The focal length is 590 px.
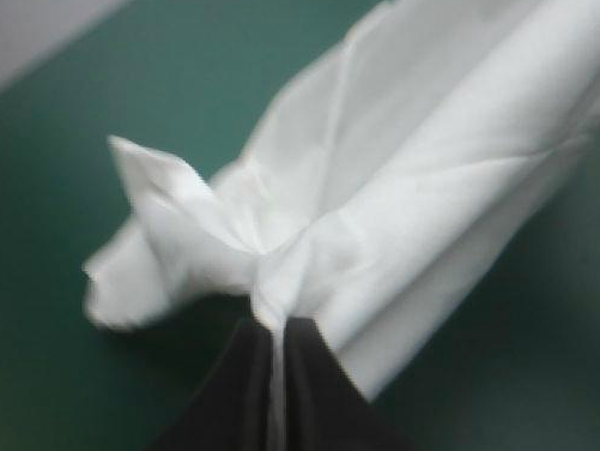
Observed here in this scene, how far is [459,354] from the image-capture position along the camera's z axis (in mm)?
447

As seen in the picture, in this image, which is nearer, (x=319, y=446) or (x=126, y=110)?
(x=319, y=446)

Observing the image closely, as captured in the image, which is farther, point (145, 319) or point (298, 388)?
point (145, 319)

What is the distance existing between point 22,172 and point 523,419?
1.660ft

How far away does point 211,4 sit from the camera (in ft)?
2.175

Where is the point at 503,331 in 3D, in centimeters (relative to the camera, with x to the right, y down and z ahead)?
(15.0, 7.8, 45.2)

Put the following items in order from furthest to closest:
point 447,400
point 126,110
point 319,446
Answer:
point 126,110 > point 447,400 > point 319,446

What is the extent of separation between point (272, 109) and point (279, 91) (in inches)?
2.03

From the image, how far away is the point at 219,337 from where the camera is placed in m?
0.484

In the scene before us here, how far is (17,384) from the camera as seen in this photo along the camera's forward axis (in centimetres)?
49.2

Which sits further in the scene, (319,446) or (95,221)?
(95,221)

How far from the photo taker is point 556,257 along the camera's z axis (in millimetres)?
474

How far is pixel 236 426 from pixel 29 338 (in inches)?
19.37

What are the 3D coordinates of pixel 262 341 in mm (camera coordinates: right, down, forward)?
(-7, 20, 104)

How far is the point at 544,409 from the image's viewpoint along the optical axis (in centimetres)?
42.3

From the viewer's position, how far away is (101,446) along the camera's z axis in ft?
1.500

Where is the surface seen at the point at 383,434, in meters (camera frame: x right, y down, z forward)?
(0.011, 0.027, 0.078)

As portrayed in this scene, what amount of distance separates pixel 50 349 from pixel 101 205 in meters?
0.140

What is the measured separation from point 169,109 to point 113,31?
0.147 metres

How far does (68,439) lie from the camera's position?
463mm

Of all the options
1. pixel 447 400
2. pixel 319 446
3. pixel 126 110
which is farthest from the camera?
pixel 126 110

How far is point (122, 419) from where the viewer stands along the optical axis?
1.526 ft

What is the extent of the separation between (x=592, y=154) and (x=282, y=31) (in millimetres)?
324
